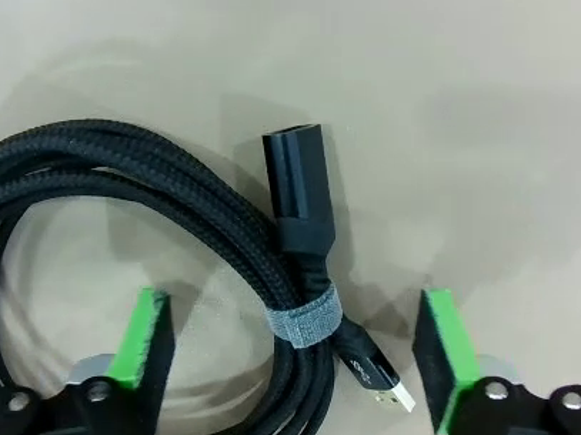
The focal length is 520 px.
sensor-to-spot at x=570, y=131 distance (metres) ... 0.13
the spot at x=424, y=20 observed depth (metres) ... 0.12
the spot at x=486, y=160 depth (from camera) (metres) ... 0.13
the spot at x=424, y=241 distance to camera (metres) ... 0.14
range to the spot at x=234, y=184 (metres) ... 0.14
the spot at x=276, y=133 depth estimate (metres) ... 0.12
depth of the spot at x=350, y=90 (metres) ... 0.13
